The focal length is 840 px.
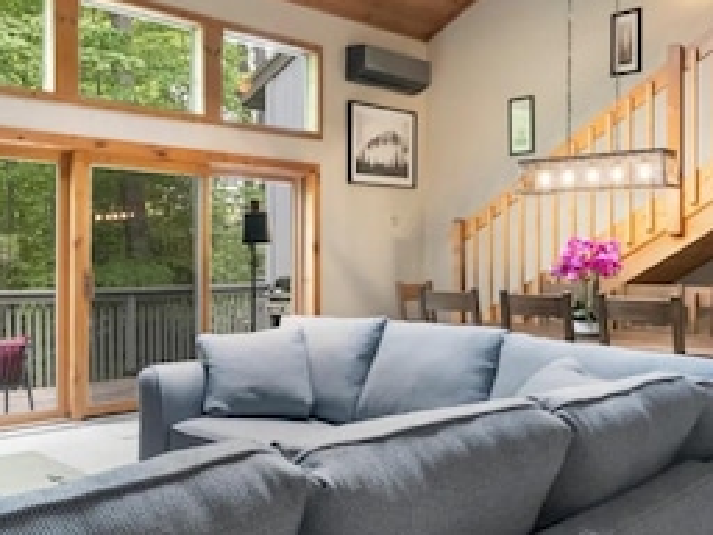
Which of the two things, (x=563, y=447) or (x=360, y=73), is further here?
(x=360, y=73)

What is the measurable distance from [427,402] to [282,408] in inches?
23.0

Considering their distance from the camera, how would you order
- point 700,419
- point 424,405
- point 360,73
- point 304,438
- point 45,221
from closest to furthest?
point 304,438 → point 700,419 → point 424,405 → point 45,221 → point 360,73

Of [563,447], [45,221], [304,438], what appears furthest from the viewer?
[45,221]

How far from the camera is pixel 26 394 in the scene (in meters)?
5.11

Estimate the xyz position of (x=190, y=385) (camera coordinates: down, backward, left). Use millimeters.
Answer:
(491, -3408, 698)

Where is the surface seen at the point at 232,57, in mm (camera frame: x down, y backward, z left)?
(-1561, -6116, 941)

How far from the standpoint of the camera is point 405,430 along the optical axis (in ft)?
4.21

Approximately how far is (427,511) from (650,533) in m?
0.52

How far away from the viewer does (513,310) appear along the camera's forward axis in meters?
4.54

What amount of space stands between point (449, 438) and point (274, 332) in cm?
241

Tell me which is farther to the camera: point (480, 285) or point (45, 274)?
point (480, 285)

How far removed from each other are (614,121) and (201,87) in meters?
2.86

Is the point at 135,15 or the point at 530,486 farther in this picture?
the point at 135,15

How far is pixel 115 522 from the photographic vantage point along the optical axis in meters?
0.82

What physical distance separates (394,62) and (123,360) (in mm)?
3384

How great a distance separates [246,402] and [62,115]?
248cm

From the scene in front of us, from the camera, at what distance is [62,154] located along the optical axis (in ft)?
16.3

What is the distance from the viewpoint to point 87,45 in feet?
16.8

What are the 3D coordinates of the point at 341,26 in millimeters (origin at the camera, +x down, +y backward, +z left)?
(-1954, -6810, 156)

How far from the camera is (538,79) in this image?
7.11 metres

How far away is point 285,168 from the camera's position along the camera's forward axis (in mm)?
6351

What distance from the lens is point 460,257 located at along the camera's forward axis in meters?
6.90
